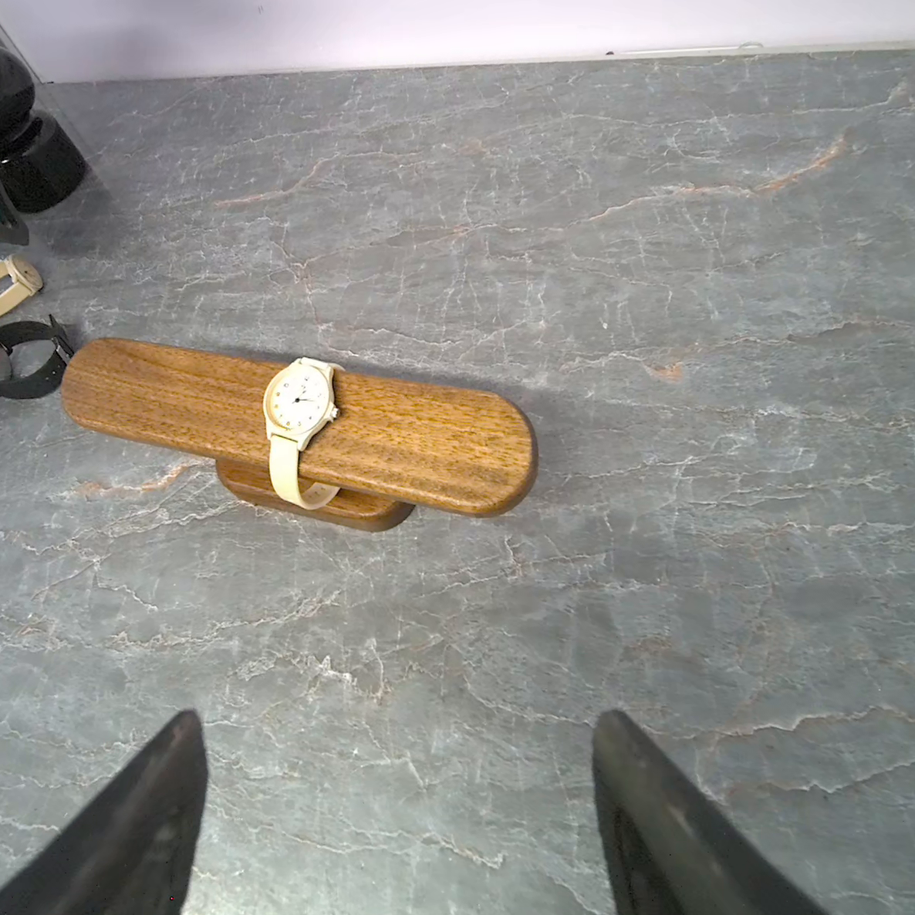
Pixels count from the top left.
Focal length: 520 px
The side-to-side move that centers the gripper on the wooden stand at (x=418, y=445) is 1 centimetre right.
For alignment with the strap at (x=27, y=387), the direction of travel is left.
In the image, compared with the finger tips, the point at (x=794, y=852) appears lower.
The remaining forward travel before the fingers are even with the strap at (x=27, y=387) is 30 centimetres.
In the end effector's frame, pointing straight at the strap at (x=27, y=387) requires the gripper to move down.
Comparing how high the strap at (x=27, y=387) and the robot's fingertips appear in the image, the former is higher.
